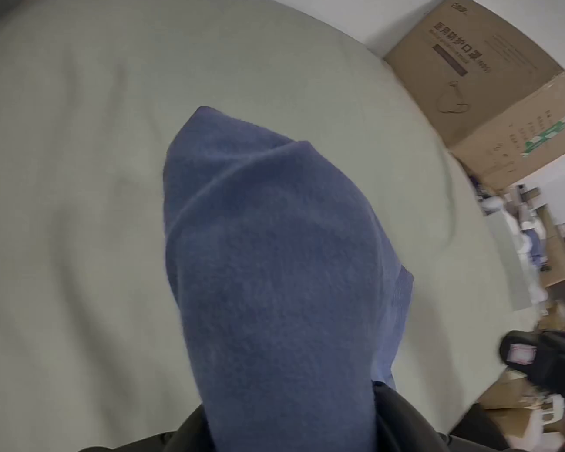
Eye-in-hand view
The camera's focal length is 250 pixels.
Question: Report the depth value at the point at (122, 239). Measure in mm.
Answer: Roughly 164 mm.

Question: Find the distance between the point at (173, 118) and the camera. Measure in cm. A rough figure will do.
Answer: The depth is 24 cm.

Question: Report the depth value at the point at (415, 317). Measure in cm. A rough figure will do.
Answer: Around 24 cm.

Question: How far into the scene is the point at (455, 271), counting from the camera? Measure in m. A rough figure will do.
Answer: Its depth is about 0.33 m.

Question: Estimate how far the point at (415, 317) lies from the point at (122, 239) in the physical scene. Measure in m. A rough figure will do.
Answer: About 0.30 m apart.

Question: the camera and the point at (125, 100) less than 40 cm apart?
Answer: yes

